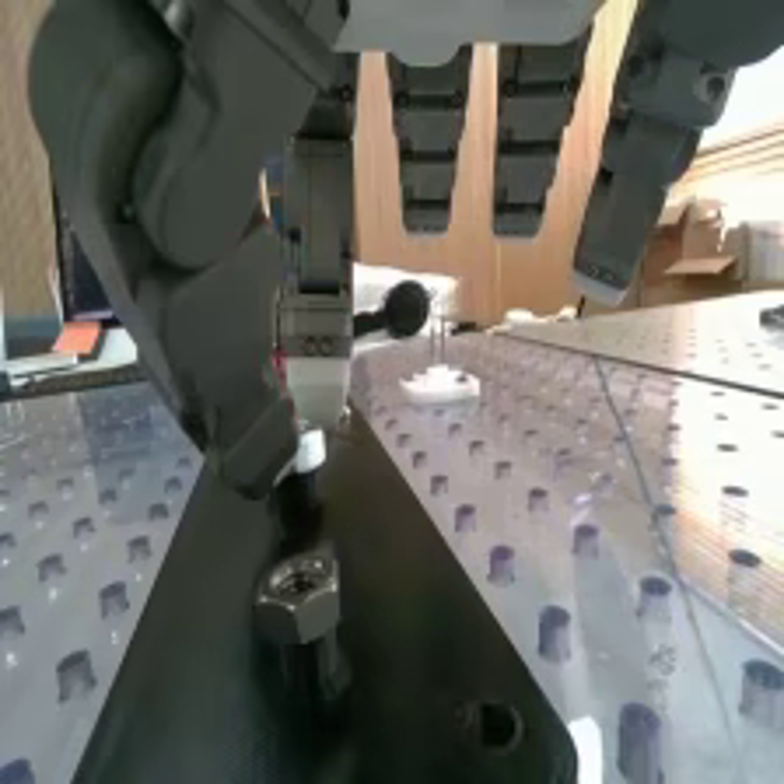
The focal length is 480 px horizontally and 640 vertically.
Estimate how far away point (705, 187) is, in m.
2.883
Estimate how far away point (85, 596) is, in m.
0.127
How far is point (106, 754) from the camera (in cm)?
7.1
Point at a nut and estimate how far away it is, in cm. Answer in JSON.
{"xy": [299, 603], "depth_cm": 7.3}
